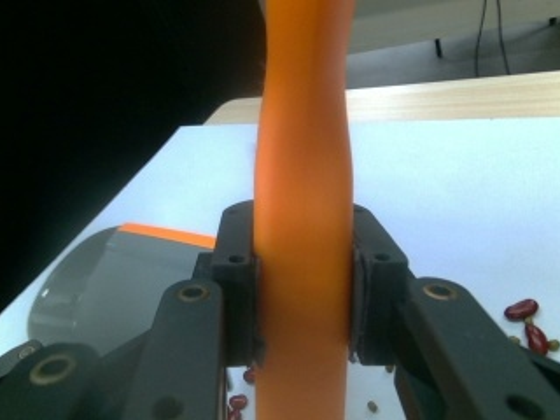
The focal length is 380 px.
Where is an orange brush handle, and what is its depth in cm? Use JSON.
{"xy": [303, 156], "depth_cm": 8.0}
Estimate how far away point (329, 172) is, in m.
0.081
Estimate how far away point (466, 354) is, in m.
0.054
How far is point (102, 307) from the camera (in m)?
0.339
